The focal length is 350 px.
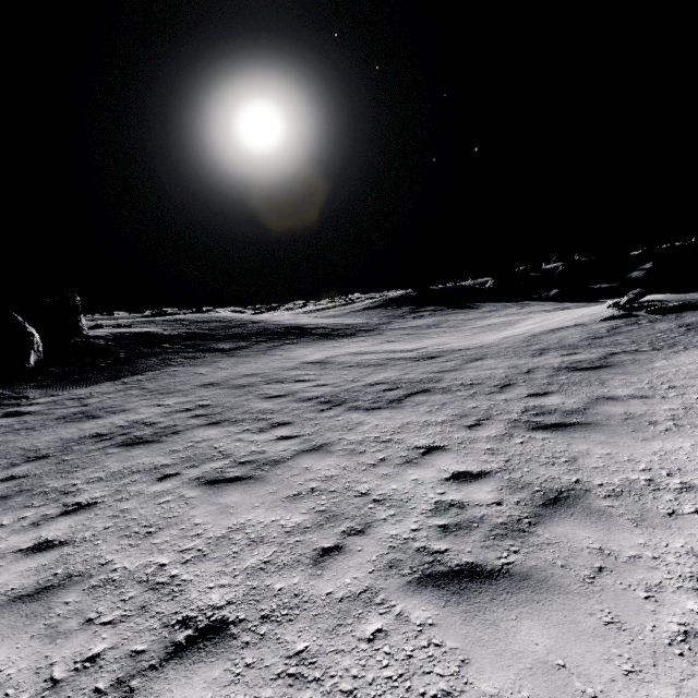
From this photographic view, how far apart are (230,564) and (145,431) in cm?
716

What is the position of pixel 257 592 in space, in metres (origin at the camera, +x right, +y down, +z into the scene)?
(-0.87, 2.32, 3.33)

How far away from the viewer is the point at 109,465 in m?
7.41

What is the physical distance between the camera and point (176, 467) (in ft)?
22.4

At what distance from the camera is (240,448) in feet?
24.2

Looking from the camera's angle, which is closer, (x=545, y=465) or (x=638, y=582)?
(x=638, y=582)

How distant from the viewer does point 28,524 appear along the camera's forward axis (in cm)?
533

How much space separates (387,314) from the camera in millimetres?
35062

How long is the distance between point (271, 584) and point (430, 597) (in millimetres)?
1527

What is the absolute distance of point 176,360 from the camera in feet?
65.3

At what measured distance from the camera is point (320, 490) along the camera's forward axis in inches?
203

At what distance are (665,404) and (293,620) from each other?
23.8 feet

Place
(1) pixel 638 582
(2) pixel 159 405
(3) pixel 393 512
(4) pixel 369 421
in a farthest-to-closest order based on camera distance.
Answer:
(2) pixel 159 405 → (4) pixel 369 421 → (3) pixel 393 512 → (1) pixel 638 582

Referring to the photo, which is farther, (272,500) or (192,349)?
(192,349)

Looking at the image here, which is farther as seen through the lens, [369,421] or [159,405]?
[159,405]

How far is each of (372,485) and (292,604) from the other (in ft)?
7.02

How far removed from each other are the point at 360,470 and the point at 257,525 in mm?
1798

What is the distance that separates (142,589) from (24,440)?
9556 millimetres

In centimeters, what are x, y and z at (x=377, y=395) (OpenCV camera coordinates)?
(86, 137, 1035)

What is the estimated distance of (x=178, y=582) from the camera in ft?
11.8

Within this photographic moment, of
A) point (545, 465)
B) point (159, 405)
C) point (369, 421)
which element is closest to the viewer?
point (545, 465)

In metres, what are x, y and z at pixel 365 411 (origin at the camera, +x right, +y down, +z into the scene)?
(0.43, 1.59, 8.88)

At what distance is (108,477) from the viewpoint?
22.2 ft
